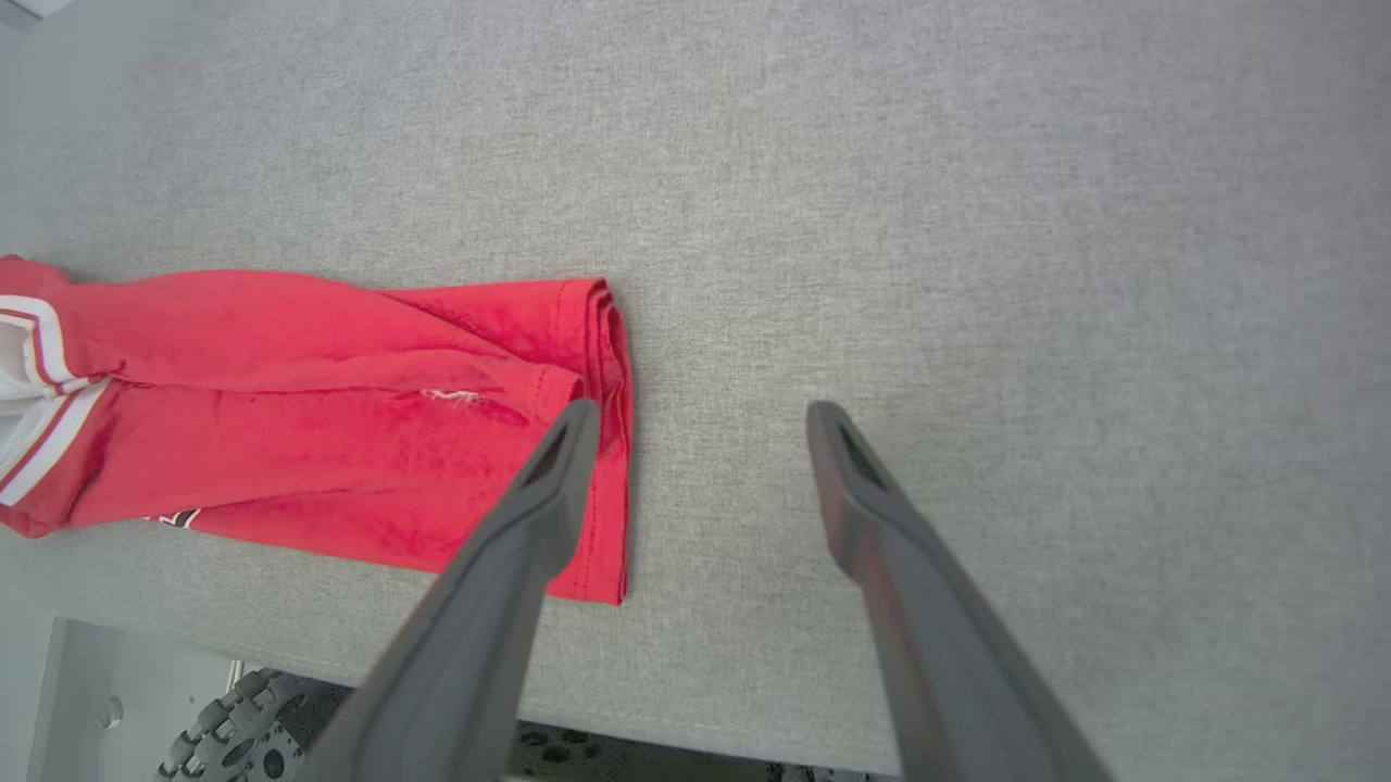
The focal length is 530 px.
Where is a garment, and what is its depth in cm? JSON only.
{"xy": [273, 408], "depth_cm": 24.4}
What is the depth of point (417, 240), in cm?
24.0
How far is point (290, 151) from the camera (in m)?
0.274
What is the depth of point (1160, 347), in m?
0.170
